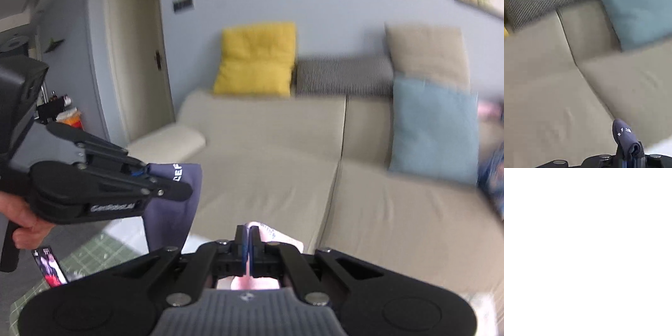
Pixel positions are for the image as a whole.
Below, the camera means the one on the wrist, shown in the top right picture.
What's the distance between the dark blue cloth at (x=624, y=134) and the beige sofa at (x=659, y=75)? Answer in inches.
26.2in

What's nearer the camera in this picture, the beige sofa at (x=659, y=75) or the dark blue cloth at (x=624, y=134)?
the dark blue cloth

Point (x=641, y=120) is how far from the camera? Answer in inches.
23.3in

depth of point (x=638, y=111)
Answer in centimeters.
62.4cm

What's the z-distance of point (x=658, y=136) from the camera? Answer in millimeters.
532mm

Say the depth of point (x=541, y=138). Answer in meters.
0.641m

